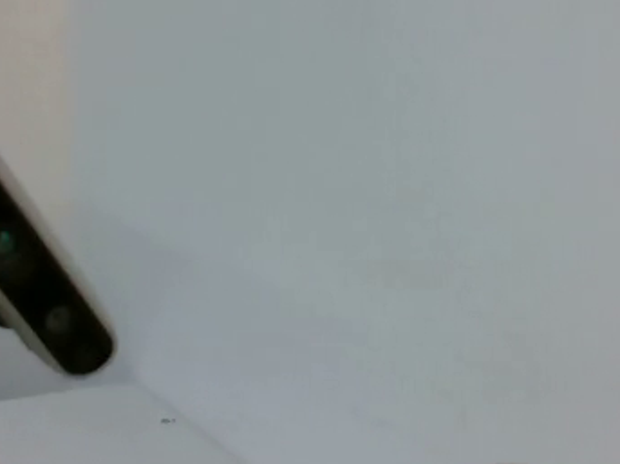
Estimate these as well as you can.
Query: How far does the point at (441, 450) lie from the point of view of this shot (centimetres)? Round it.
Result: Roughly 70 cm from the viewpoint.
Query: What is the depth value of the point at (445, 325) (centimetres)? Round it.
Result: Depth: 68 cm.
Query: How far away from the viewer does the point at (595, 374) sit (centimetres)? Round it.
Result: About 58 cm from the camera.
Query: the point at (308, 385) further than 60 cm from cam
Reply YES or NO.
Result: YES
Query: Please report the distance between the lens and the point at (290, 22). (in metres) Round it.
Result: Estimated at 0.76 m.
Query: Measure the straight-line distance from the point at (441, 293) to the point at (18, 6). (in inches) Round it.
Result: 21 in or so.
